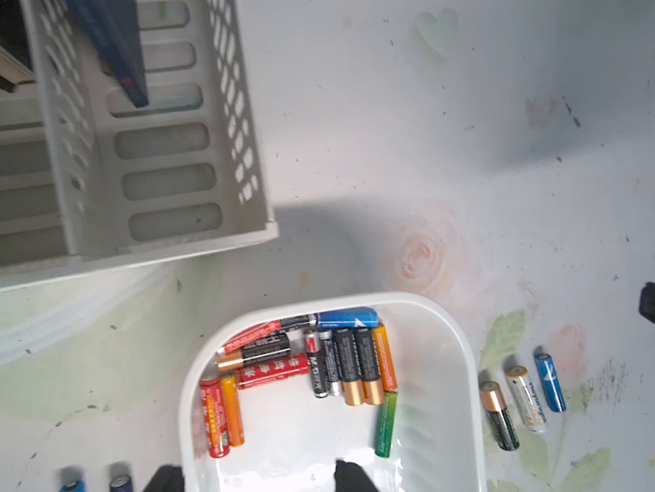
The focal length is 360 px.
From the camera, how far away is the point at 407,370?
0.267m

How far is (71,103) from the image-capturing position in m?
0.155

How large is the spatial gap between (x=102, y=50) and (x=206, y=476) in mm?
226

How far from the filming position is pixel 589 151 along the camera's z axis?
33.8 centimetres

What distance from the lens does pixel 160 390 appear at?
214 mm

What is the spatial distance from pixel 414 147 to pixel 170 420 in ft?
0.796

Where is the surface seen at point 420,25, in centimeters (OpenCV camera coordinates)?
(6.3, -14.7, 28.3)

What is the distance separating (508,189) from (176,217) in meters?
0.248

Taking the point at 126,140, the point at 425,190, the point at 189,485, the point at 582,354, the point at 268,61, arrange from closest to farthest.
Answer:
1. the point at 189,485
2. the point at 126,140
3. the point at 268,61
4. the point at 425,190
5. the point at 582,354

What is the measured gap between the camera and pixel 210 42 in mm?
218

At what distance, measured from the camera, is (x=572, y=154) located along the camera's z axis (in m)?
0.332

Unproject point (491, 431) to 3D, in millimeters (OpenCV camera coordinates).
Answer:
(122, 134, 305)

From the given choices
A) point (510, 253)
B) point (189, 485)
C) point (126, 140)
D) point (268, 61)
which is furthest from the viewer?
point (510, 253)

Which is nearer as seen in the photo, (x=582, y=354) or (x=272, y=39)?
(x=272, y=39)

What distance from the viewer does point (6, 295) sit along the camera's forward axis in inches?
7.17

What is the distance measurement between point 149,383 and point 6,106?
0.575 ft

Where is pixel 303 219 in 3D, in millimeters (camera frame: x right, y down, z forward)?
(-18, -16, 248)

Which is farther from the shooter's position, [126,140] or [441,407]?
[441,407]

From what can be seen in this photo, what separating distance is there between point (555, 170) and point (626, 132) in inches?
3.02

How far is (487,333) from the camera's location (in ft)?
0.993

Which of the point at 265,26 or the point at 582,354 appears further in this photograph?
the point at 582,354

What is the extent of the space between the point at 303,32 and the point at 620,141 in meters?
0.274

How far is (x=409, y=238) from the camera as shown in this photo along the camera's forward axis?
27.8 cm
